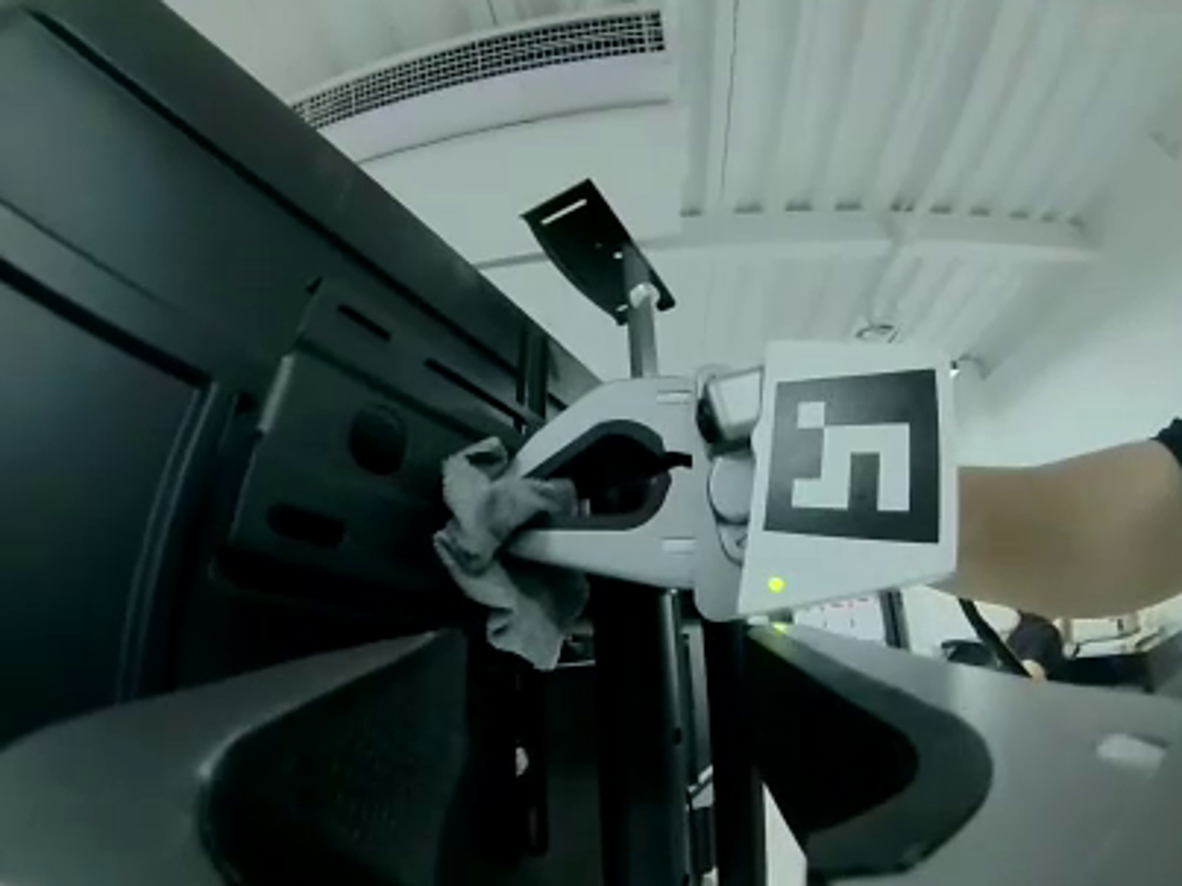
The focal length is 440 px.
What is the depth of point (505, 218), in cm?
145.8
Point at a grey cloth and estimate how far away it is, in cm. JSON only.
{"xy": [535, 602], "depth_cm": 20.7}
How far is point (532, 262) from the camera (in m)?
1.888
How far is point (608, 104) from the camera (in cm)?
111.5
